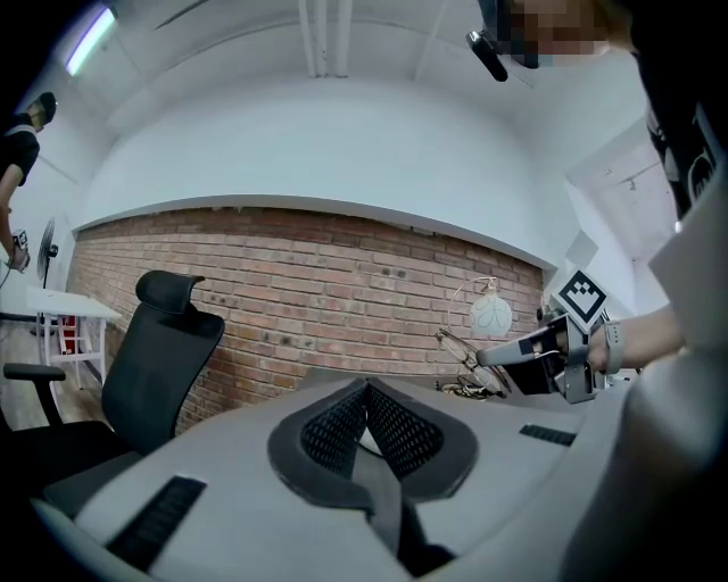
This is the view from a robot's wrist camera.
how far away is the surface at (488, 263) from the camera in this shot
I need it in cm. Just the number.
84.6
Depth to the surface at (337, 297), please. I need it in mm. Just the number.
733
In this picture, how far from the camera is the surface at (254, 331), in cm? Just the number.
67.1
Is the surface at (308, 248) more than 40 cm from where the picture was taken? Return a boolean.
true
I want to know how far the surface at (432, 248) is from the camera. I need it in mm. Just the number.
816
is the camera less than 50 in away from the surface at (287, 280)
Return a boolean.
true
